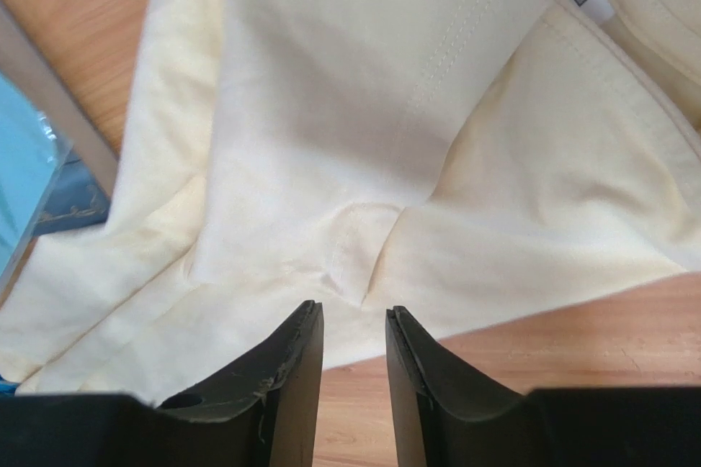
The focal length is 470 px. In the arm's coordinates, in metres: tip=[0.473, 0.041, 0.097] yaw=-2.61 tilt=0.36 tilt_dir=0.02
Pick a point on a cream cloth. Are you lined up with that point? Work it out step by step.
Cream cloth: at (457, 178)
Where the gripper would land: (406, 191)
Gap right in the picture ~ 0.020 m
Gap up in the picture ~ 0.003 m
Picture right, in the arm's axes = (cos(yaw), sin(yaw)) = (cos(-2.61), sin(-2.61)) = (-0.862, -0.507)
Picture up, in the arm's axes = (-sin(yaw), cos(yaw)) = (0.507, -0.862)
Move = gap right * picture right + gap up * picture up = 0.020 * (-0.862, -0.507) + 0.003 * (0.507, -0.862) = (-0.016, -0.013) m
New position = tip + move = (0.473, 0.041) + (-0.016, -0.013) = (0.457, 0.028) m
Length of the move = sqrt((-0.016)**2 + (-0.013)**2) = 0.021 m
Lined up (within 0.02 m)? 0.021 >= 0.02, so no
